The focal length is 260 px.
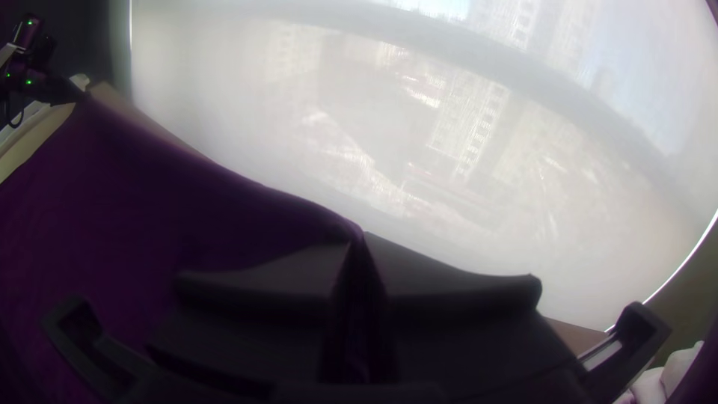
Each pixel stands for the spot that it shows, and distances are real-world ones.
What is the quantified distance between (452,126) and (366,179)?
187 mm

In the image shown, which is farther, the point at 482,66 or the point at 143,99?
the point at 143,99

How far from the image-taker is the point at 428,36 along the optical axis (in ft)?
1.020

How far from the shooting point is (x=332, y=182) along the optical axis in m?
0.507

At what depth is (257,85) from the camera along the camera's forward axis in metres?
0.487

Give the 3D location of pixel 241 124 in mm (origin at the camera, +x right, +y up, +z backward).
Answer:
(-280, 111, -559)

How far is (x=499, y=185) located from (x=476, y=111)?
0.399ft

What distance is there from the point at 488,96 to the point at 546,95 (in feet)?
0.286

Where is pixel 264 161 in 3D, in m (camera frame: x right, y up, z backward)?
(-0.224, 0.024, -0.575)

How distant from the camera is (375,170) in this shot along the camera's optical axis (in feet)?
1.483

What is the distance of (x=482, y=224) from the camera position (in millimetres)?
400

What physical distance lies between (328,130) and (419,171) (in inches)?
6.94

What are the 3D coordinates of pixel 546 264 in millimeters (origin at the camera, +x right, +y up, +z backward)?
(352, -176, -368)

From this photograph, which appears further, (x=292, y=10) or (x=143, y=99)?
(x=143, y=99)

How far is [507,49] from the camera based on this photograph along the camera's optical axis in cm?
26.9

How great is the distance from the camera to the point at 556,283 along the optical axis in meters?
0.371

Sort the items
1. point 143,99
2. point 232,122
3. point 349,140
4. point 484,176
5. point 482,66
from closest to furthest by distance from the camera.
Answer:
1. point 482,66
2. point 484,176
3. point 349,140
4. point 232,122
5. point 143,99

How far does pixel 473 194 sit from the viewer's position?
15.23 inches

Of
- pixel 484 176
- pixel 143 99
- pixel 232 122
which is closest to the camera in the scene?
pixel 484 176

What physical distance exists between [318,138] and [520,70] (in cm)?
36.1

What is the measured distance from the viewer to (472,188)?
384 millimetres

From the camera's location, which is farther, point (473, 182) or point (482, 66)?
point (473, 182)

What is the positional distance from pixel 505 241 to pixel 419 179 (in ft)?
0.648
